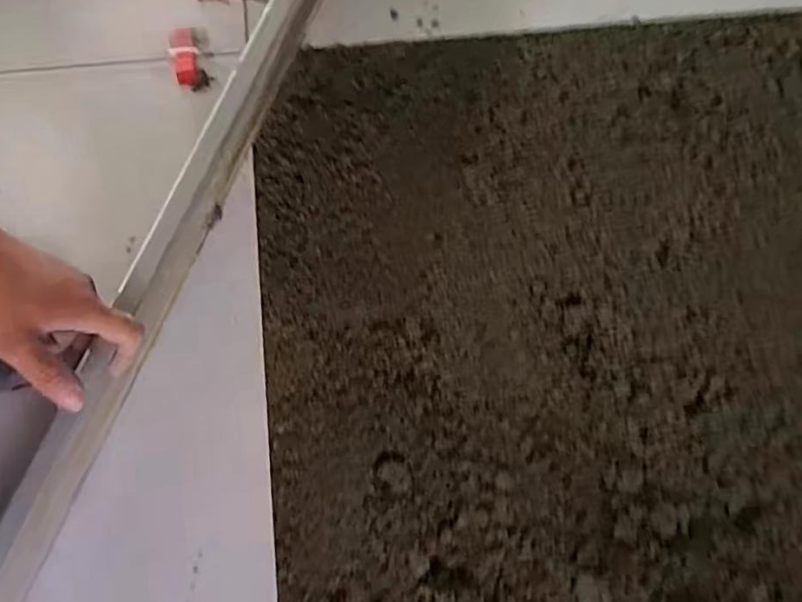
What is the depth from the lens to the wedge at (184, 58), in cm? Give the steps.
Edge pixels: (180, 28), (191, 89)
Physical span across the view ≈ 6.5 cm
Span in pixels = √((191 − 180)² + (89 − 28)²) = 62 px
Focal length ≈ 600 px
Depth = focal length × physical span / span in pixels = 600 × 6.5 / 62 = 62.9 cm
